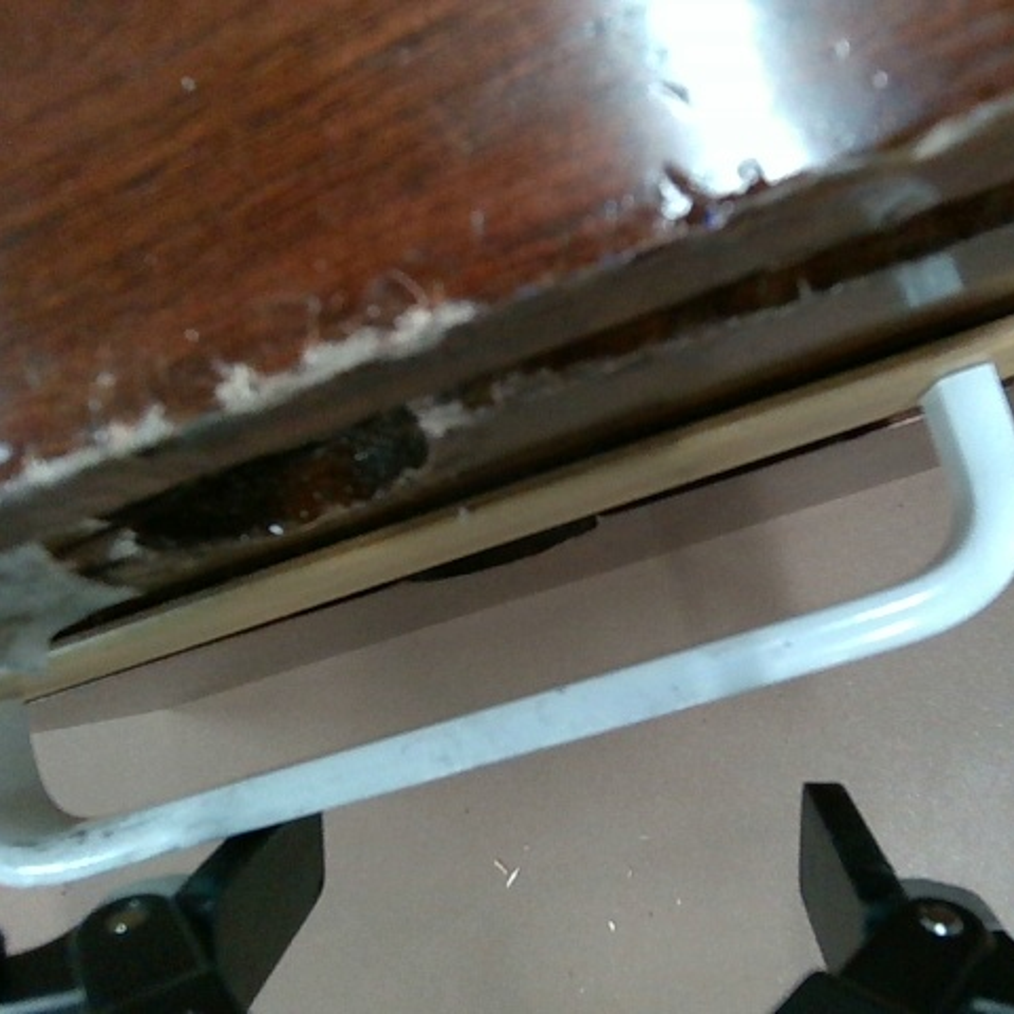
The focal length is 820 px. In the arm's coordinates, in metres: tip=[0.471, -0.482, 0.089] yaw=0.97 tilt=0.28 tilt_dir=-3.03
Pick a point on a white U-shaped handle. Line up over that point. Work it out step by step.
White U-shaped handle: pixel (565, 708)
Going straight down, the gripper lands at: (637, 746)
Offset right in the image: about 0.016 m, after correcting for the viewing angle (in raw pixels, the point is left of the landing spot)
Offset up in the image: about 0.029 m
Image right, in the arm's axes = (cos(yaw), sin(yaw)) = (cos(0.97), sin(0.97)) = (0.565, 0.825)
Image up, in the arm's axes = (-sin(yaw), cos(yaw)) = (-0.825, 0.565)
Move = offset right * image right + offset up * image up = 0.016 * (0.565, 0.825) + 0.029 * (-0.825, 0.565) = (-0.015, 0.030) m
New position = tip + move = (0.471, -0.482) + (-0.015, 0.030) = (0.456, -0.452) m
Distance to move = sqrt((-0.015)^2 + 0.030^2) = 0.034 m
Lined up to begin with (within 0.02 m)? 0.034 >= 0.02, so no
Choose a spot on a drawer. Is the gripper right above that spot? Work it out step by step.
Drawer: pixel (626, 453)
Going straight down, the gripper lands at: (637, 746)
Offset right in the image: about 0.025 m
Offset up in the image: about 0.062 m
Image right, in the arm's axes = (cos(yaw), sin(yaw)) = (cos(0.97), sin(0.97)) = (0.565, 0.825)
Image up, in the arm's axes = (-sin(yaw), cos(yaw)) = (-0.825, 0.565)
Move = offset right * image right + offset up * image up = 0.025 * (0.565, 0.825) + 0.062 * (-0.825, 0.565) = (-0.037, 0.056) m
New position = tip + move = (0.471, -0.482) + (-0.037, 0.056) = (0.434, -0.426) m
Distance to move = sqrt((-0.037)^2 + 0.056^2) = 0.067 m
Lined up (within 0.02 m)? 0.067 >= 0.02, so no
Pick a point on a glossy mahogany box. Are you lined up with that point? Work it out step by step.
Glossy mahogany box: pixel (311, 191)
Going straight down, the gripper lands at: (637, 746)
Offset right in the image: about 0.011 m, after correcting for the viewing angle (in raw pixels, the point is left of the landing spot)
Offset up in the image: about 0.073 m
Image right, in the arm's axes = (cos(yaw), sin(yaw)) = (cos(0.97), sin(0.97)) = (0.565, 0.825)
Image up, in the arm's axes = (-sin(yaw), cos(yaw)) = (-0.825, 0.565)
Move = offset right * image right + offset up * image up = 0.011 * (0.565, 0.825) + 0.073 * (-0.825, 0.565) = (-0.054, 0.050) m
New position = tip + move = (0.471, -0.482) + (-0.054, 0.050) = (0.417, -0.432) m
Distance to move = sqrt((-0.054)^2 + 0.050^2) = 0.074 m
Lined up (within 0.02 m)? 0.074 >= 0.02, so no
